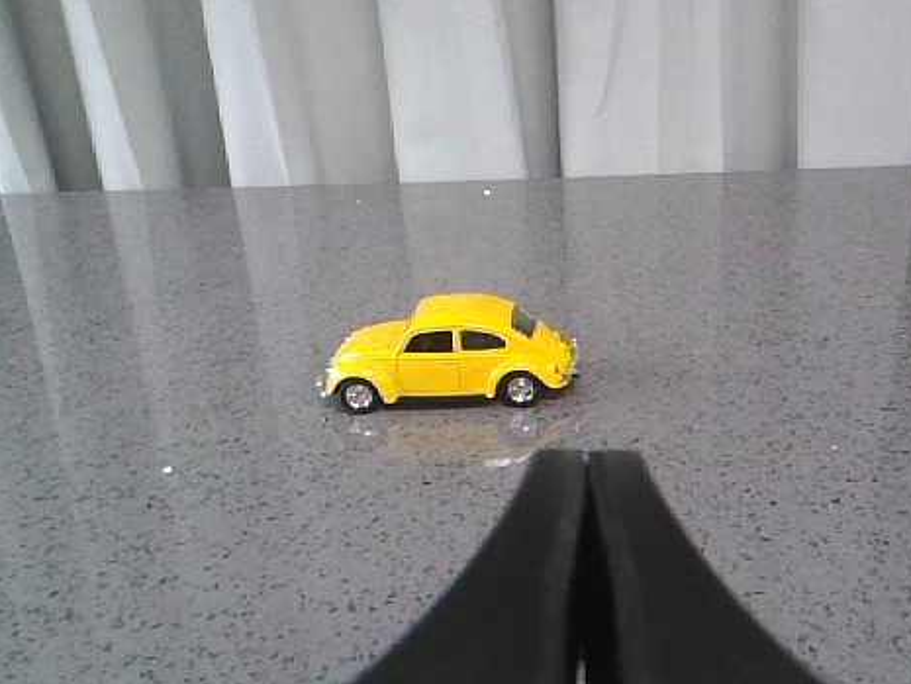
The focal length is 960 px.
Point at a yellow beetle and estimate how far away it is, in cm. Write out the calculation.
Pixel: (467, 343)
Opposite edges: (334, 356), (577, 347)
Size in pixels = √((577 − 334)² + (356 − 347)²) = 243 px
Actual size ≈ 10.3 cm
Distance from the camera = focal length × actual size ÷ size in pixels = 960 × 10.3 ÷ 243 = 40.7 cm
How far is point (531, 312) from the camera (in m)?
0.497
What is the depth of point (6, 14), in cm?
71.7
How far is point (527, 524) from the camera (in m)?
0.093
